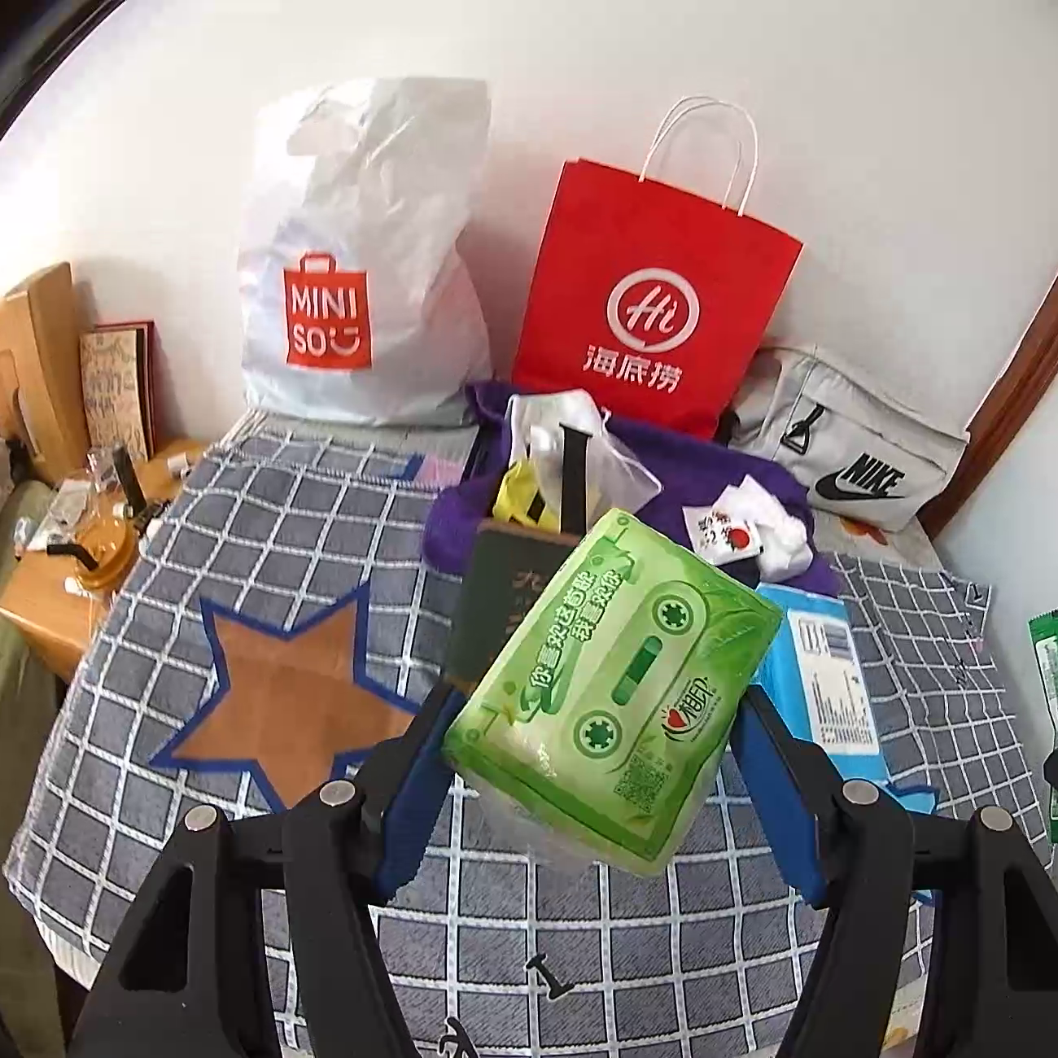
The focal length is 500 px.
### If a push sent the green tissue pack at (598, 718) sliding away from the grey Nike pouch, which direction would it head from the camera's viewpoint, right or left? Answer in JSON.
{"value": "left"}

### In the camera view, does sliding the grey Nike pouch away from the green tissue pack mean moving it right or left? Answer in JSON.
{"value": "right"}

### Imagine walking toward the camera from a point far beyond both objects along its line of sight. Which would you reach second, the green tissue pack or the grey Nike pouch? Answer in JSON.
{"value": "the green tissue pack"}

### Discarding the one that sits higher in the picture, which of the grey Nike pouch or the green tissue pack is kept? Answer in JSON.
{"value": "the green tissue pack"}

